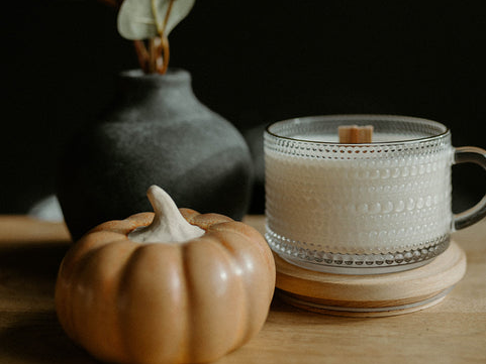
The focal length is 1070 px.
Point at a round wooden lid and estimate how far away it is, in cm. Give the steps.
Position in the image: (371, 287)
Edges: (280, 293), (464, 273)
Apparent span = √((464 − 280)² + (293 − 273)²) = 185 px
Actual span ≈ 9.2 cm
Depth = focal length × actual span / apparent span = 1070 × 9.2 / 185 = 53.2 cm
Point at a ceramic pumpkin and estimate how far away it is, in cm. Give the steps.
Position in the image: (165, 287)
Edges: (56, 299), (274, 273)
Apparent span = √((274 − 56)² + (299 − 273)²) = 220 px
Actual span ≈ 9.8 cm
Depth = focal length × actual span / apparent span = 1070 × 9.8 / 220 = 47.7 cm
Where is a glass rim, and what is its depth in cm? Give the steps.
Position in the image: (358, 122)
Edges: (265, 128), (449, 128)
Apparent span = 449 − 265 = 184 px
Actual span ≈ 10.8 cm
Depth = focal length × actual span / apparent span = 1070 × 10.8 / 184 = 62.8 cm
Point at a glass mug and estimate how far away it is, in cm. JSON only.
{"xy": [367, 192], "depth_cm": 52.5}
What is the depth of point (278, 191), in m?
0.555
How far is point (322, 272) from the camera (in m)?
0.542
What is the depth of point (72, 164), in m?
0.586
